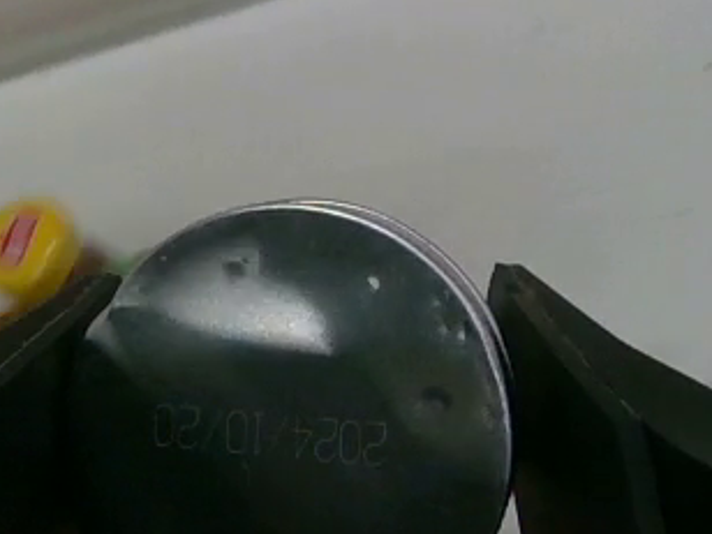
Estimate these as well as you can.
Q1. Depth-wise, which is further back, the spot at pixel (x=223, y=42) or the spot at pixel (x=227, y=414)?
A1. The spot at pixel (x=223, y=42)

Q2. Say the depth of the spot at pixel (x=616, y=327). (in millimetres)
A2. About 439 millimetres

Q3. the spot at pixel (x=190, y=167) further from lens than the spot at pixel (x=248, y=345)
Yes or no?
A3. Yes

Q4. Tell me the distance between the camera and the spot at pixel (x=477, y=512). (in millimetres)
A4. About 107 millimetres

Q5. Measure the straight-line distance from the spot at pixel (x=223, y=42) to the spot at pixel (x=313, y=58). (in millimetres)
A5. About 68 millimetres

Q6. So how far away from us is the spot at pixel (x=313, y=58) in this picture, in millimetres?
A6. About 564 millimetres

